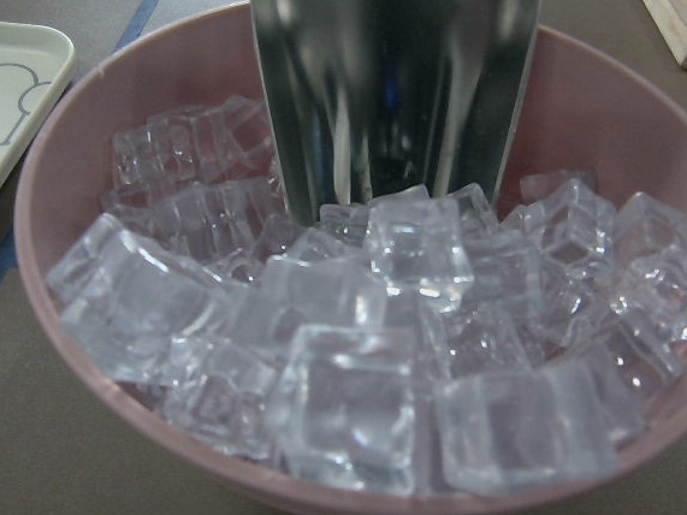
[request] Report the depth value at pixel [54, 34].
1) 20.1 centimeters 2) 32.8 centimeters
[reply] 2
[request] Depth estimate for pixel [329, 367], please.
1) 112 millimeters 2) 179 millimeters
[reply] 1
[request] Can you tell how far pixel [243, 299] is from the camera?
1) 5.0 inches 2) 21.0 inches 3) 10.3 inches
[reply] 1
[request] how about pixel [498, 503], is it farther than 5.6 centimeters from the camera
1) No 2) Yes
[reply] 2
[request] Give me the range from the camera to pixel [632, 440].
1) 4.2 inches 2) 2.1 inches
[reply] 1
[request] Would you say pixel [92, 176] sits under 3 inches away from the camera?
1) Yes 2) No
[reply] 2
